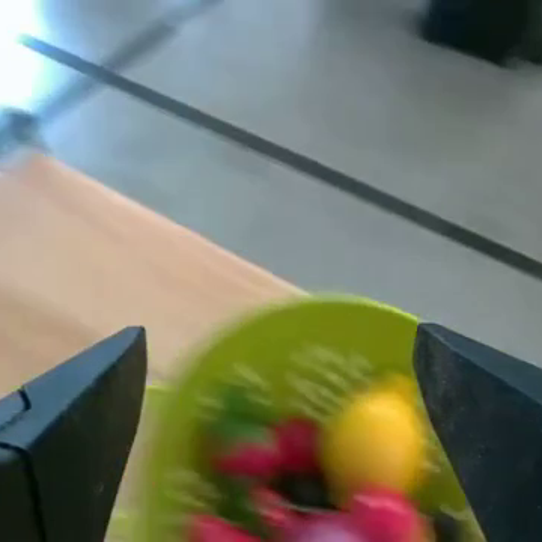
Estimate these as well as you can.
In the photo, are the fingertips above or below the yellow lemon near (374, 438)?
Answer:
Above.
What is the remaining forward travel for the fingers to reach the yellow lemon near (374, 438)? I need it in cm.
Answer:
About 7.0 centimeters.
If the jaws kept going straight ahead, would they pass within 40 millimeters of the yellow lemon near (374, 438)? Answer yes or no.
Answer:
No.
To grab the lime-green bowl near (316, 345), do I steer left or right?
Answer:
Right.
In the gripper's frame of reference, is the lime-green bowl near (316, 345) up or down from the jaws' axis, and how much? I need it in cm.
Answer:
Down: 5.8 centimeters.
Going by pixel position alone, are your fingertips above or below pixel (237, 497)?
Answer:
Above.
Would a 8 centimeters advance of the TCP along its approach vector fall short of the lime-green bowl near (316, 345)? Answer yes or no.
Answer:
Yes.
